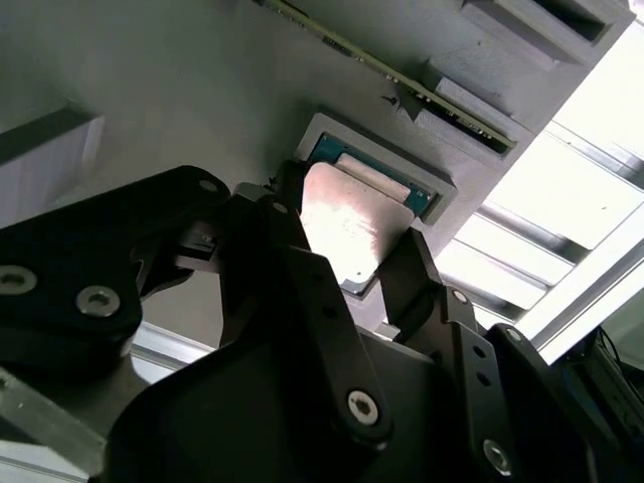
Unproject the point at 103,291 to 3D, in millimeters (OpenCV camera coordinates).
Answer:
(-37, 9, 68)

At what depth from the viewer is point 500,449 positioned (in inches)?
2.75

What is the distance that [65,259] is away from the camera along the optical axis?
0.231ft

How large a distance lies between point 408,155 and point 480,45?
41 mm

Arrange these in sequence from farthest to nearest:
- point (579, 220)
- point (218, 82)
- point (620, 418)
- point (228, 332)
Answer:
point (620, 418) > point (579, 220) > point (218, 82) > point (228, 332)

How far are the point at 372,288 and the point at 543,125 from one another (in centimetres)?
8.8

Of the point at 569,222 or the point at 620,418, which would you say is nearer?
the point at 569,222

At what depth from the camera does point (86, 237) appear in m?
0.08

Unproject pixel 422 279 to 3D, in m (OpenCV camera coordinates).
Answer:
(0.034, 0.014, 0.134)

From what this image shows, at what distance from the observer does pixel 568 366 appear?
0.90m

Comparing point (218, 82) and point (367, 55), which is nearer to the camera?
point (367, 55)

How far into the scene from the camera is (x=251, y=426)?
0.203 feet

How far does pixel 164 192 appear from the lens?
0.10m

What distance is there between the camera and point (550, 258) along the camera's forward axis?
0.583 ft

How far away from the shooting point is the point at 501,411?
8.0 cm

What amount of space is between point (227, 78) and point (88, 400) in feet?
0.36

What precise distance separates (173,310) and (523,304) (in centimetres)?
17.0
